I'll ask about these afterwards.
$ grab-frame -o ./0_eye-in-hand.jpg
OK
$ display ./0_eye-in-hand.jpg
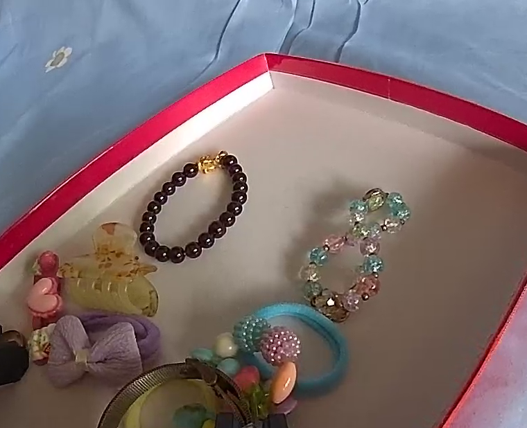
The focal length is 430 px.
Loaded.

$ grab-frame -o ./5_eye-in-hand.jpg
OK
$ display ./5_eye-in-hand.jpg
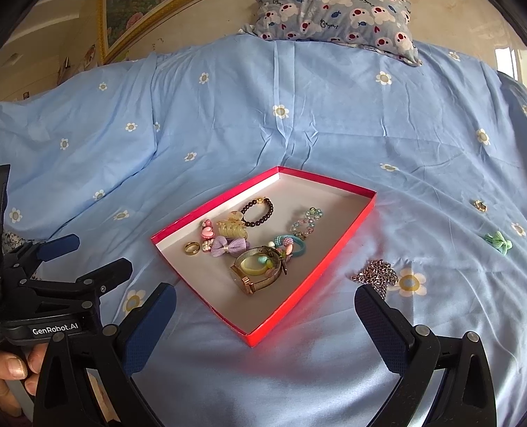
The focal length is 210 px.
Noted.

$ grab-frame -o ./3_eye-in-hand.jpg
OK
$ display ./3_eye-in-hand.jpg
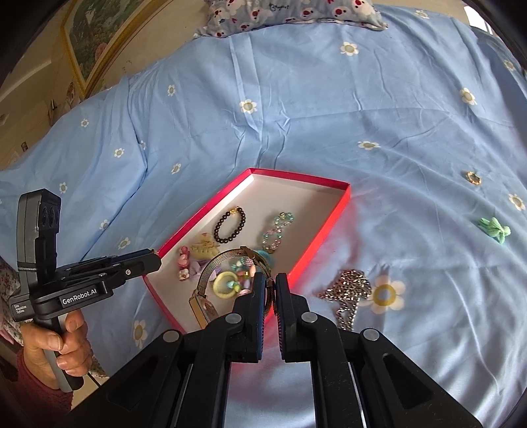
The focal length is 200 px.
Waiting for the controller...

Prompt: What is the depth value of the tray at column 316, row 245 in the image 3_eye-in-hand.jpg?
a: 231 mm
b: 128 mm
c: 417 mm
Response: a

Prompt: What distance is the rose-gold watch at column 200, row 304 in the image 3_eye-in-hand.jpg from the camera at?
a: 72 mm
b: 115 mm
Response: b

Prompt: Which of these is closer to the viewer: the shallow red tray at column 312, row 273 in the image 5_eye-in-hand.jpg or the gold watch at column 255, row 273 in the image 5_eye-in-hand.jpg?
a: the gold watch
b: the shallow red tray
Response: b

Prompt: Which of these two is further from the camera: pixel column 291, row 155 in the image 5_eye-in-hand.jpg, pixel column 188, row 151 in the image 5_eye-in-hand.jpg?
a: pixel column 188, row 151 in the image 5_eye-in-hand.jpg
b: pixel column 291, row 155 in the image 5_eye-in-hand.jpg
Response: a

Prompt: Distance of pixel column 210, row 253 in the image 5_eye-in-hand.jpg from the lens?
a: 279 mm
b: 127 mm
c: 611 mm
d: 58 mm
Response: a

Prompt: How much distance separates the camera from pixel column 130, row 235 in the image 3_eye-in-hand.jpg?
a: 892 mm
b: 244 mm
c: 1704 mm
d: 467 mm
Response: d

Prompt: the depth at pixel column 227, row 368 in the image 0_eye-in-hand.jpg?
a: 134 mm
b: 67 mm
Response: a

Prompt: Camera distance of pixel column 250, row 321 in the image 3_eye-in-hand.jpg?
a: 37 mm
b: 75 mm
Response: b

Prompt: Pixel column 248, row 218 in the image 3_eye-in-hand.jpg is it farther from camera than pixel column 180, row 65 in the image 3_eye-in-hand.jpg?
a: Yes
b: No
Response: b

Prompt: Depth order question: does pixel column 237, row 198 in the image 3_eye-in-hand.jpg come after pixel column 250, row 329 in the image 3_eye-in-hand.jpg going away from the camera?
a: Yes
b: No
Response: a

